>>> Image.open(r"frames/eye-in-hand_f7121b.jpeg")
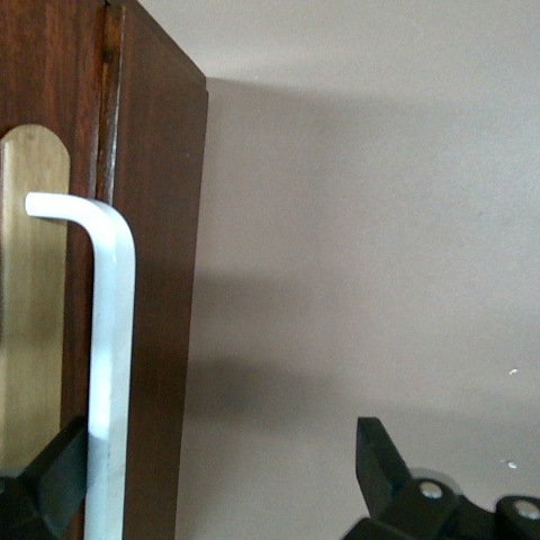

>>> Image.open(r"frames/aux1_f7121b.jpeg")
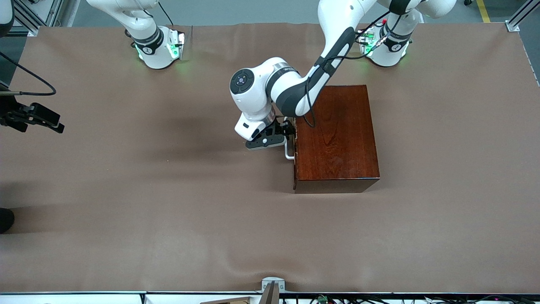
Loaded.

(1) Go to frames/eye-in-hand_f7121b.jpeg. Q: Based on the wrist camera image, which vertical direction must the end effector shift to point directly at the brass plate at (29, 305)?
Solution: up
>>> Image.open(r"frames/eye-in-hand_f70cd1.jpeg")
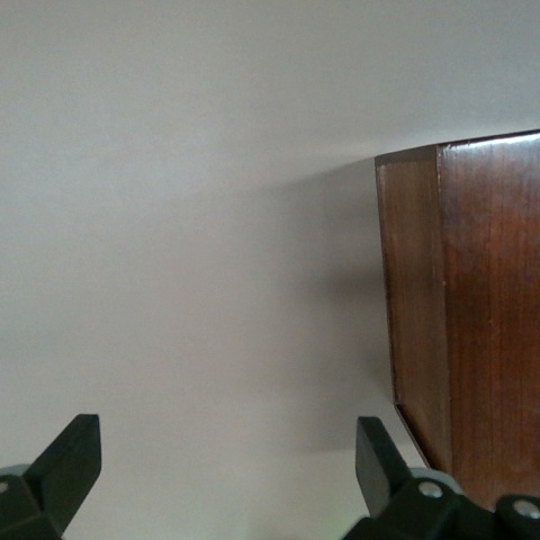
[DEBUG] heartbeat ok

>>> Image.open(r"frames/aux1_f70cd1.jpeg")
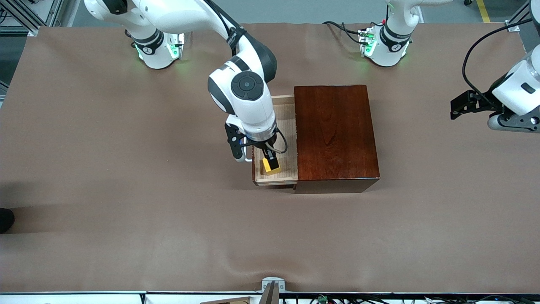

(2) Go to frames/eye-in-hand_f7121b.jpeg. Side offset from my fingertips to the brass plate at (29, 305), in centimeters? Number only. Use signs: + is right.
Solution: -6.3
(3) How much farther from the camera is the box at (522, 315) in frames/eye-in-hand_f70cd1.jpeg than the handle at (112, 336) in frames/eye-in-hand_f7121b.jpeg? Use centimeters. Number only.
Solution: 23.2
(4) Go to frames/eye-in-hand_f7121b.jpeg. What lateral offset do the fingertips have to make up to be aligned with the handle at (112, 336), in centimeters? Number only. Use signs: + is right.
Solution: -3.3
